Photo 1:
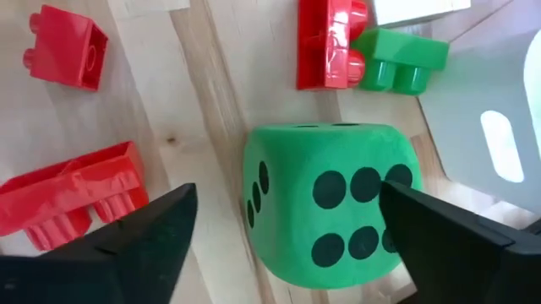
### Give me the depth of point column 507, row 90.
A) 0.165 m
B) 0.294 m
A

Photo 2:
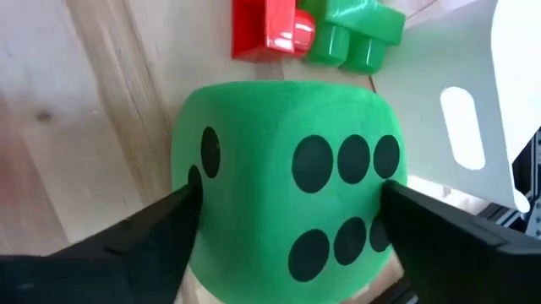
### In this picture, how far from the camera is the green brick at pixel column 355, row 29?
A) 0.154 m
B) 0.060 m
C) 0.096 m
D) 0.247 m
A

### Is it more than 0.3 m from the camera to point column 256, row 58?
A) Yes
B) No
B

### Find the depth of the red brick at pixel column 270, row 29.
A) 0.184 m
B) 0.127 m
B

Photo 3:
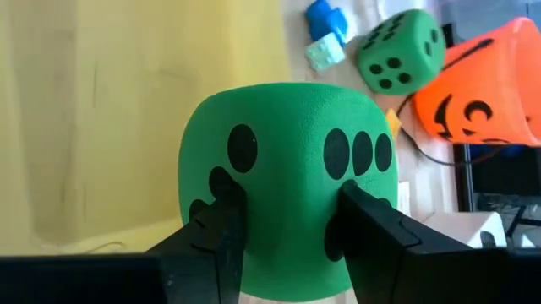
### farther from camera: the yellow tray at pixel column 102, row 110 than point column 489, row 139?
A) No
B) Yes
A

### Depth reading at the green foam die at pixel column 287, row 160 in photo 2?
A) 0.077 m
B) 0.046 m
A

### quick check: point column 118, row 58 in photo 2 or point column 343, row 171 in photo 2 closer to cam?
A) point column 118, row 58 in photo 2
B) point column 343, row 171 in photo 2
B

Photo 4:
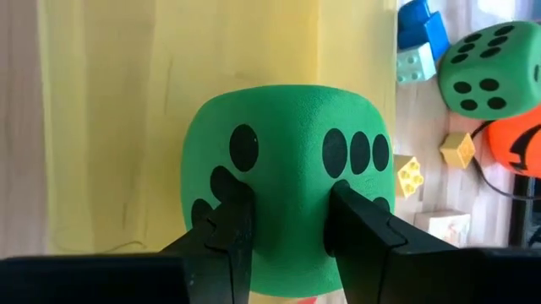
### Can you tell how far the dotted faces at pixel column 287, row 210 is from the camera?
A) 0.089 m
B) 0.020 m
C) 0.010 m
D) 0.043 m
A

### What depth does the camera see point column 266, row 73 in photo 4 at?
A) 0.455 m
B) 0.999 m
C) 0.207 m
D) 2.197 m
C

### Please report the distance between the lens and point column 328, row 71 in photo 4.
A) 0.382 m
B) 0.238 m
B

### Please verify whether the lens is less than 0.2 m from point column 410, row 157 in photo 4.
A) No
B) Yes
A

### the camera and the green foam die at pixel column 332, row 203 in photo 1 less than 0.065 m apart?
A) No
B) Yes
A

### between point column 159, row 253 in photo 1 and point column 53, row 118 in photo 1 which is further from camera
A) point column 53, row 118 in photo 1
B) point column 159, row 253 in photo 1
A

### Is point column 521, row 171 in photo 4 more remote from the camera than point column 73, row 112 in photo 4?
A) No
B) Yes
B

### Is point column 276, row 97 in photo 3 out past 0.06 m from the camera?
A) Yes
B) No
A

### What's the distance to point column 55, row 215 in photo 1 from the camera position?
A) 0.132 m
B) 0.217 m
A

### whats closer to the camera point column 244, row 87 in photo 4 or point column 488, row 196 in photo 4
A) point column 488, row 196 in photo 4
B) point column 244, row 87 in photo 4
B

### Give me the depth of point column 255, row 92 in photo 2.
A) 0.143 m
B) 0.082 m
B

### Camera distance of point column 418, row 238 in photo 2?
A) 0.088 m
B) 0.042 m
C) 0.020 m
A

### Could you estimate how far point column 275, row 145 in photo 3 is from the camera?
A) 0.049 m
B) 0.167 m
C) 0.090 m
C

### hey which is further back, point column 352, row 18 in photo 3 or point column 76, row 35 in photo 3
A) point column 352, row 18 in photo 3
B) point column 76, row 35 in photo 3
A

